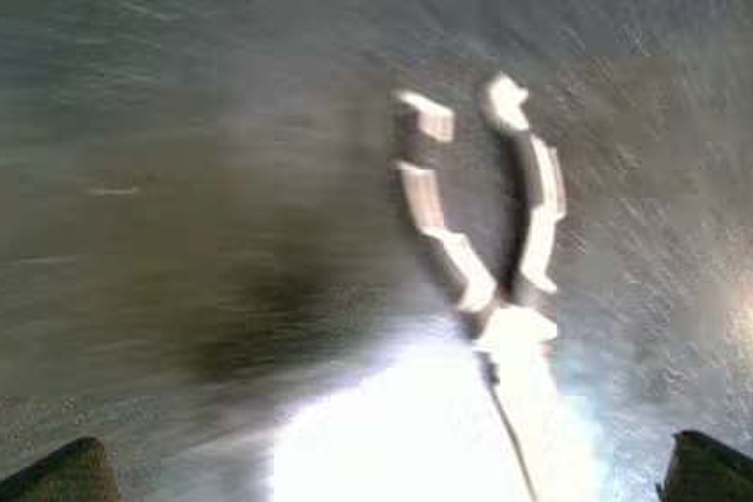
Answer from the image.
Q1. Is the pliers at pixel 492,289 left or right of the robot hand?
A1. It's right for the pliers at pixel 492,289.

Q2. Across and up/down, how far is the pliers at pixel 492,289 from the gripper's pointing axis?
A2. You'd move 3.8 cm right and 3.7 cm down.

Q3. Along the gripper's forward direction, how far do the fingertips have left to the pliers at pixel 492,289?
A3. 13.2 cm forward.

